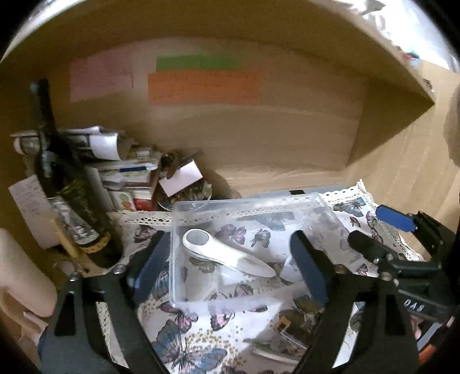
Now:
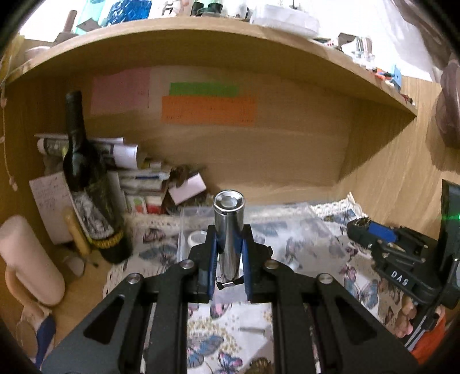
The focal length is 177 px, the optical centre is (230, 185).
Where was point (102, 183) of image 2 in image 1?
[78, 183]
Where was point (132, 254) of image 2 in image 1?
[124, 256]
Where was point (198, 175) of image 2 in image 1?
[193, 162]
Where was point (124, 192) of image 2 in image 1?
[107, 188]
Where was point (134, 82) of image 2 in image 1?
[116, 61]
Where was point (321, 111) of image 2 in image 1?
[332, 89]
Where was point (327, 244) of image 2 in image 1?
[338, 238]
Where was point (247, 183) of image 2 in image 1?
[250, 169]
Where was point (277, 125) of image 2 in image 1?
[283, 103]
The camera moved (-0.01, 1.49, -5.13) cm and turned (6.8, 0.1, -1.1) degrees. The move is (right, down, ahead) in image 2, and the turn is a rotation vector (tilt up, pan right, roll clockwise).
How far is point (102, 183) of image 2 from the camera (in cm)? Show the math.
Same point in image 1: (78, 183)
Lens distortion: too large to triangulate
Estimated depth ≈ 20.5 cm
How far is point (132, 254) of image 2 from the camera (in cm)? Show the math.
Same point in image 1: (124, 256)
Lens distortion: too large to triangulate
Estimated depth ≈ 27.1 cm
